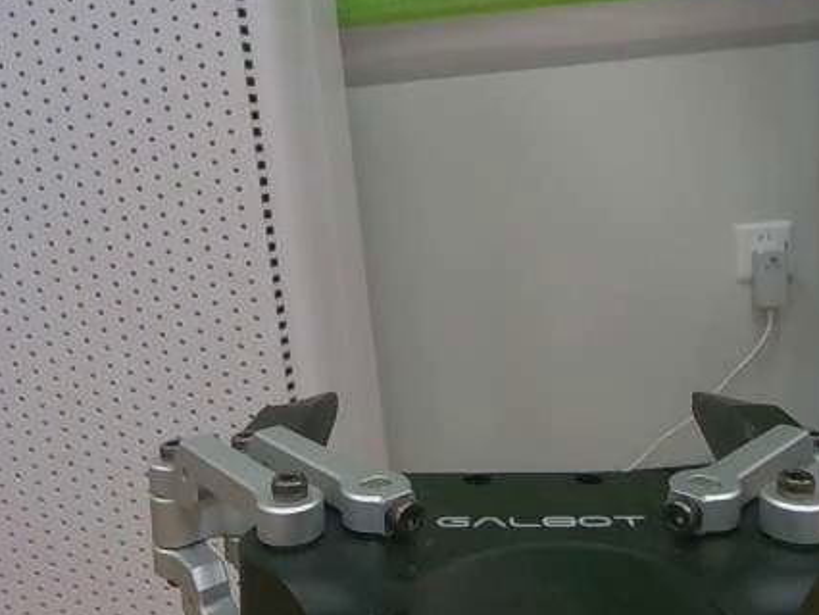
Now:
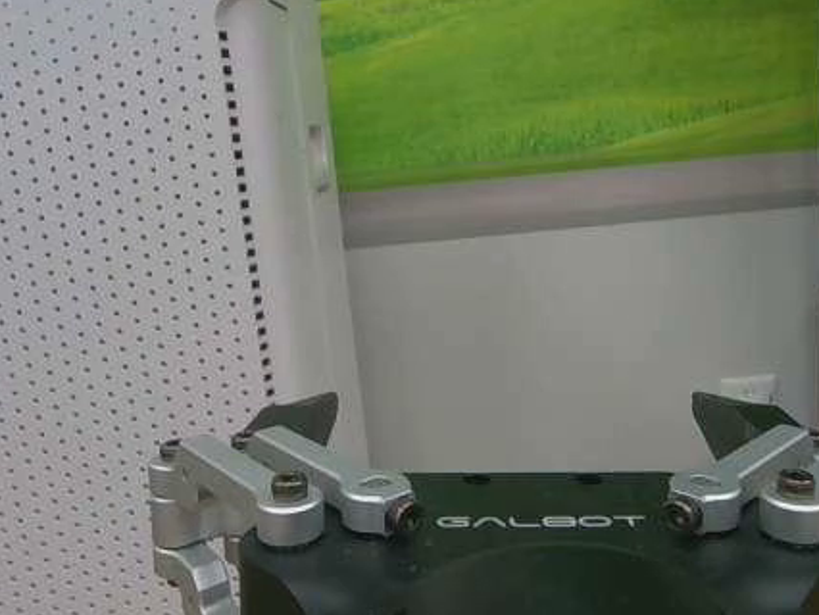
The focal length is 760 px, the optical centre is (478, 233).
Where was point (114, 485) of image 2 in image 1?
[92, 218]
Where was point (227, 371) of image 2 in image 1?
[211, 89]
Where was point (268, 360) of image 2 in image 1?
[254, 79]
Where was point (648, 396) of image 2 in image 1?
[660, 245]
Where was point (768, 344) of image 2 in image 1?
[784, 189]
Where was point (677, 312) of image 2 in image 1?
[689, 154]
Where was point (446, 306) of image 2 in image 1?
[450, 148]
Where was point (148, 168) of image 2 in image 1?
out of view
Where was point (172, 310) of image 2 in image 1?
[153, 21]
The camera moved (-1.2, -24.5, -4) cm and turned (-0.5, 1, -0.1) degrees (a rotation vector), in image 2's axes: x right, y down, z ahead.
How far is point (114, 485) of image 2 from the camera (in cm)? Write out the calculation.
In image 1: (92, 218)
Lens distortion: small
Without the rotation = (92, 218) rotated by (0.5, -1, 0.1) degrees = (75, 211)
Shift in y = 211 − 485 = -274 px
Pixels from centre = 211 − 233 = -22 px
Depth = (focal length × move down − pixels from centre × move ahead) ÷ shift = (760 × (-24.5) − (-22) × (-4)) ÷ (-274) = (-18620 − 88) ÷ (-274) = -18708 ÷ (-274) = 68.3 cm
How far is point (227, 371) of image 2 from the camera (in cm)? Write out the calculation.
In image 1: (211, 89)
Lens distortion: small
Without the rotation = (211, 89) rotated by (0.5, -1, 0.1) degrees = (196, 81)
Shift in y = 81 − 371 = -290 px
Pixels from centre = 81 − 233 = -152 px
Depth = (focal length × move down − pixels from centre × move ahead) ÷ shift = (760 × (-24.5) − (-152) × (-4)) ÷ (-290) = (-18620 − 608) ÷ (-290) = -19228 ÷ (-290) = 66.3 cm
